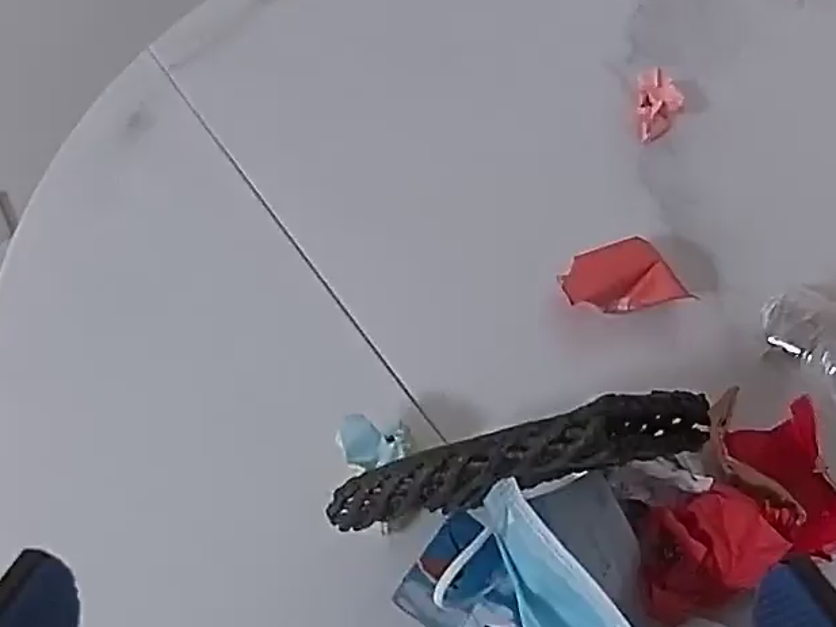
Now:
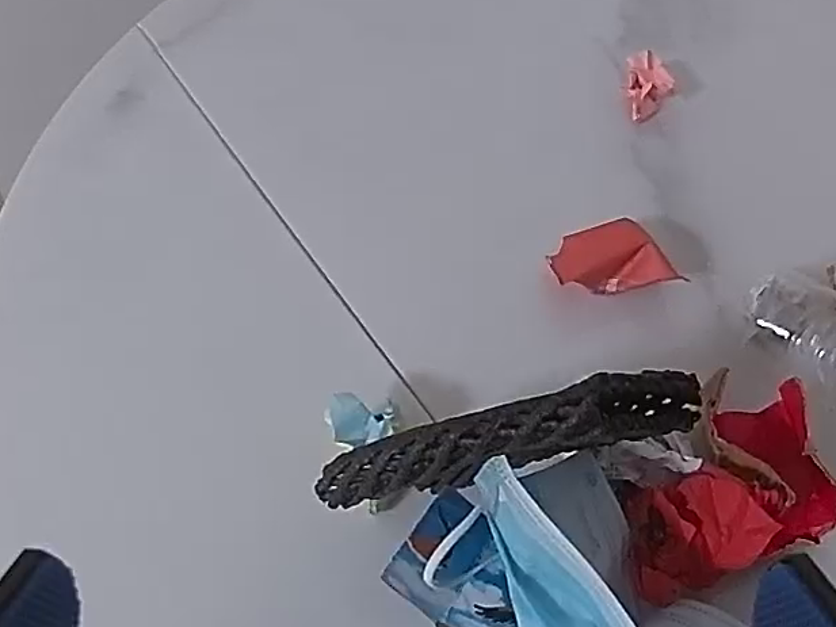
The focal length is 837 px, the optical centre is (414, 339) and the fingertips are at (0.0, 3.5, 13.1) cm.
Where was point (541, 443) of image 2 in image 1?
[549, 465]
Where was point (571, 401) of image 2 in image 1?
[579, 423]
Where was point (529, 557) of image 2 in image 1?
[538, 577]
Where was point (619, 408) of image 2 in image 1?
[628, 428]
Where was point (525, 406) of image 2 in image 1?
[533, 428]
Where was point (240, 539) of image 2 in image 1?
[249, 562]
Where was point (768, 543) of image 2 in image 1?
[779, 561]
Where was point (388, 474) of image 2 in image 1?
[398, 497]
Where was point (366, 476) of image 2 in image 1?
[376, 498]
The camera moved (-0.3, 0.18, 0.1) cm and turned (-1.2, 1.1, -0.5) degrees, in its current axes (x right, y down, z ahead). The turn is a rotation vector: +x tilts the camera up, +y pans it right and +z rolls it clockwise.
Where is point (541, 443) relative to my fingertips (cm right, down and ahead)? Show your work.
In image 1: (549, 465)
Lens distortion: too large to triangulate
Depth by eye ≈ 29.5 cm
Right of the camera = (x - centre x) × depth / focal length = (541 - 414) × 29.5 / 837 = 4.5 cm
Down from the camera = (y - centre y) × depth / focal length = (443 - 339) × 29.5 / 837 = 3.7 cm
Offset = (right, down, depth) - fingertips = (4.5, 3.7, 29.5) - (0.0, 3.5, 13.1) = (4.5, 0.2, 16.4) cm
Between the fingers? no
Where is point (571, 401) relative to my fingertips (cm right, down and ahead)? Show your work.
In image 1: (579, 423)
Lens distortion: too large to triangulate
Depth by eye ≈ 28.8 cm
Right of the camera = (x - centre x) × depth / focal length = (571 - 414) × 28.8 / 837 = 5.4 cm
Down from the camera = (y - centre y) × depth / focal length = (401 - 339) × 28.8 / 837 = 2.1 cm
Offset = (right, down, depth) - fingertips = (5.4, 2.1, 28.8) - (0.0, 3.5, 13.1) = (5.4, -1.4, 15.7) cm
Between the fingers? no
